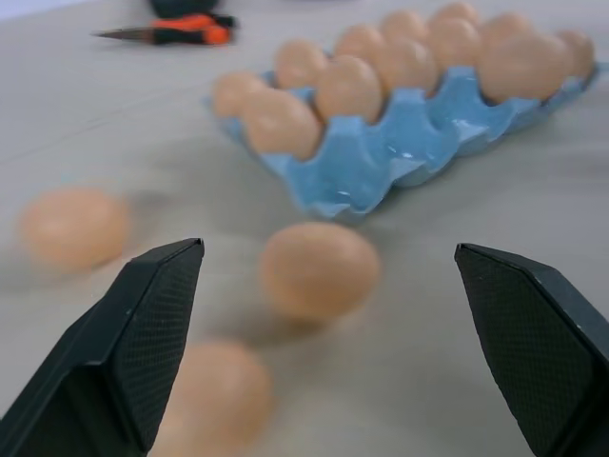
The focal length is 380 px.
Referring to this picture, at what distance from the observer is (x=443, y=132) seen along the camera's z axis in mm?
212

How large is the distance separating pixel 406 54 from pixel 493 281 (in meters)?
0.186

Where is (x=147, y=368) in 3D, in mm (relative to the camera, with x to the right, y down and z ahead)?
(-28, 25, 67)

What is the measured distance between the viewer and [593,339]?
59 mm

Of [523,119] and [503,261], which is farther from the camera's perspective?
[523,119]

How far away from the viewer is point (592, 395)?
57 mm

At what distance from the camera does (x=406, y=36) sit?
0.891ft

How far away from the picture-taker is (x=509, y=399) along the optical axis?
0.252ft

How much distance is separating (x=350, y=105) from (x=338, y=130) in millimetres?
25

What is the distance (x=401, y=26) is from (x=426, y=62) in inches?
2.74

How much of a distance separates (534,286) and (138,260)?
78 millimetres

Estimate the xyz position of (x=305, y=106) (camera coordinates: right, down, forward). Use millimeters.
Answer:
(1, -70, 213)

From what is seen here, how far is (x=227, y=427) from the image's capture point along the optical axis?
0.107 meters

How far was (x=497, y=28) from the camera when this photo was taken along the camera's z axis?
0.909 ft

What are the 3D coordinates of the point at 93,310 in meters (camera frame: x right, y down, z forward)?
(-0.036, 0.014, 0.064)

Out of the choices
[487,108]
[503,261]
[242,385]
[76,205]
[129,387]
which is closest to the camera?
[129,387]

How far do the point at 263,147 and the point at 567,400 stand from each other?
0.559 feet

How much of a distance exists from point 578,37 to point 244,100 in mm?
224

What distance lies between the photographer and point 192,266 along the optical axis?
0.096m

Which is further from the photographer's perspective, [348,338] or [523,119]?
[523,119]

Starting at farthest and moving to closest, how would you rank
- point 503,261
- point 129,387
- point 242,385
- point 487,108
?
point 487,108 > point 242,385 > point 503,261 > point 129,387

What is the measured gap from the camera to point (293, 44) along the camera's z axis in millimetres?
242

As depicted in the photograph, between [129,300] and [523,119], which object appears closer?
[129,300]
